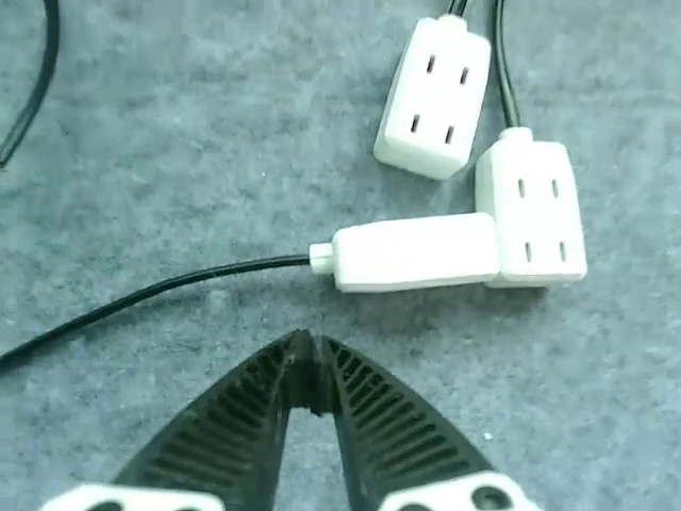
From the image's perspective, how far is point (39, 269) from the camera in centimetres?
15.3

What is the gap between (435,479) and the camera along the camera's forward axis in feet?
0.256

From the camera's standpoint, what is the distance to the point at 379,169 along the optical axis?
0.566 ft

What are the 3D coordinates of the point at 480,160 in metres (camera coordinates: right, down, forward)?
(0.046, -0.034, 0.172)

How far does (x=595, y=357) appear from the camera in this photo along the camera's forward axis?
17.3 centimetres

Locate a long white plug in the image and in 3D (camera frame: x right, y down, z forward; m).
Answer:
(414, 252), at (0.019, -0.001, 0.143)

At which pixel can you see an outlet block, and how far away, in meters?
(531,213), 0.155 meters

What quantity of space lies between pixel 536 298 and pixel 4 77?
198 millimetres

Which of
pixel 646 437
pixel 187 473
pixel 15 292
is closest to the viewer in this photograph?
pixel 187 473

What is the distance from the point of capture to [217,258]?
161 mm

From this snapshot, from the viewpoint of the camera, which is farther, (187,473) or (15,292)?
(15,292)

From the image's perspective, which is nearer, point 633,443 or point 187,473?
point 187,473

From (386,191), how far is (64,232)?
10.8 centimetres

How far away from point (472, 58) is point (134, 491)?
155 millimetres

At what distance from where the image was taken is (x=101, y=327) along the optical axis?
154 millimetres

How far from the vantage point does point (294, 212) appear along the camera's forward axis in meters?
0.166

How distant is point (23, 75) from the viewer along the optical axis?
161mm

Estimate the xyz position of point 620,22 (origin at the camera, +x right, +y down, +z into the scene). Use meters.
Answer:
(0.110, -0.095, 0.195)

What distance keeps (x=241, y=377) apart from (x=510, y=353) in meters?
0.104
